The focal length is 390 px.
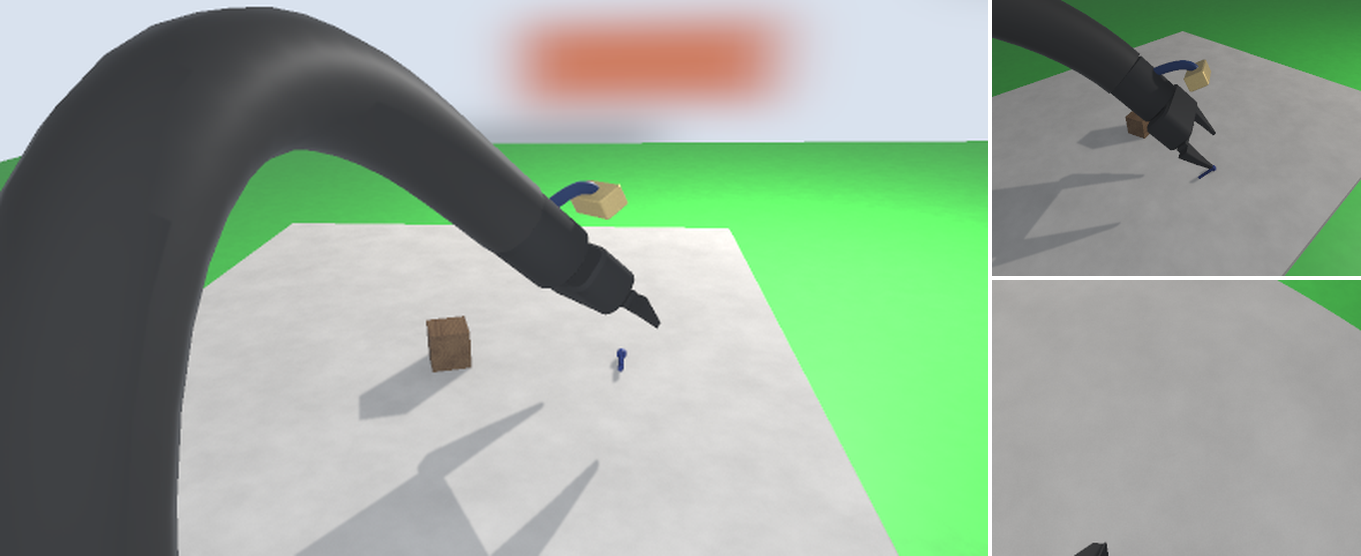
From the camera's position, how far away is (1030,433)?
0.681 ft

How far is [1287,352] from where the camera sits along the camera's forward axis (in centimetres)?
23.4

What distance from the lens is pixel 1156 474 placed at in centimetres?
19.3

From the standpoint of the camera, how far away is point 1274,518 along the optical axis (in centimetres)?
17.8

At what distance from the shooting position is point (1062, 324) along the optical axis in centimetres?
25.2

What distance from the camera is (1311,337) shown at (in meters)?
0.241
